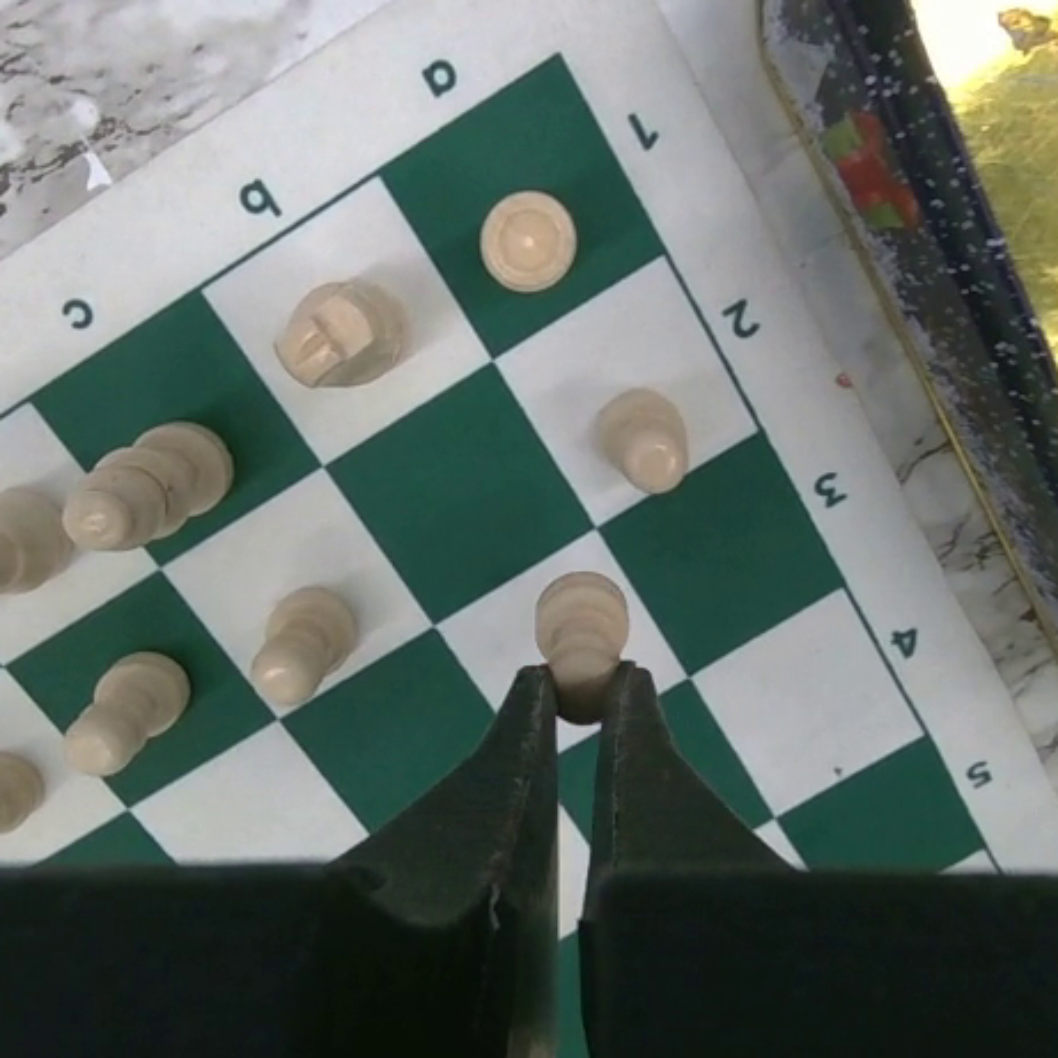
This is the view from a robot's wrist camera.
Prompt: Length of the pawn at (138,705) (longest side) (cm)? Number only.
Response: 2.6

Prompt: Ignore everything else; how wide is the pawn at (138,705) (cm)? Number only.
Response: 1.4

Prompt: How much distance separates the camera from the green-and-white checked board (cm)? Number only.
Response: 18.7

